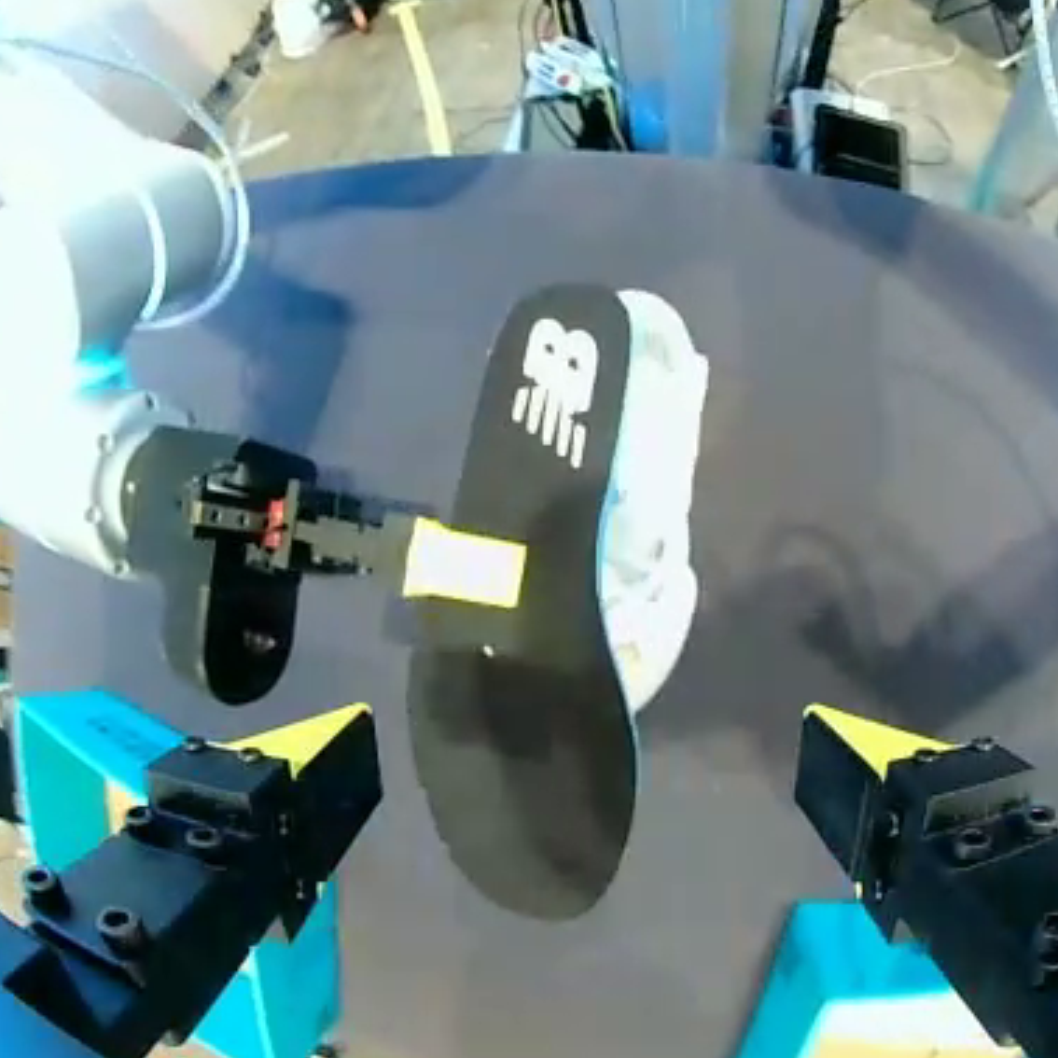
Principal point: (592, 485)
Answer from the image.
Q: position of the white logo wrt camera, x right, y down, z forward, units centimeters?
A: (-1.2, -5.2, 22.6)
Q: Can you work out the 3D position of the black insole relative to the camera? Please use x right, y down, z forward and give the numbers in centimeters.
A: (-2.6, 8.7, 20.4)
